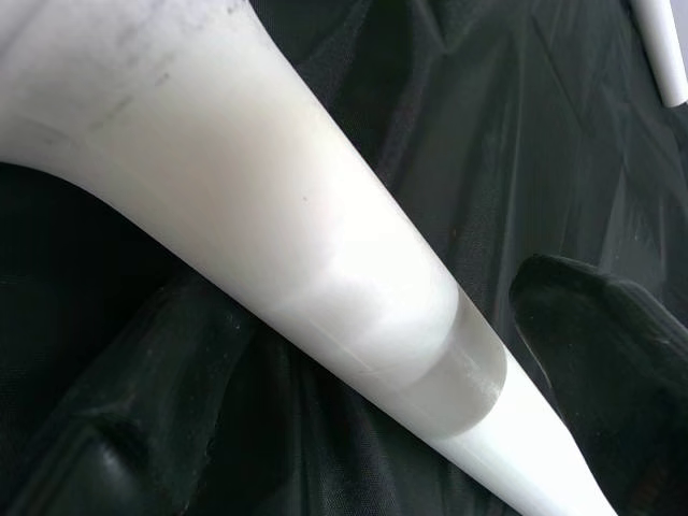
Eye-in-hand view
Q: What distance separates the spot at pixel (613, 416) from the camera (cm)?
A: 6.5 cm
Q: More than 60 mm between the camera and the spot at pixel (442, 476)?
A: yep
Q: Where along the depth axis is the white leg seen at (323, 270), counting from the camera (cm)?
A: 7.2 cm
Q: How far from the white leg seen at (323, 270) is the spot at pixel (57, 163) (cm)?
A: 4.1 cm
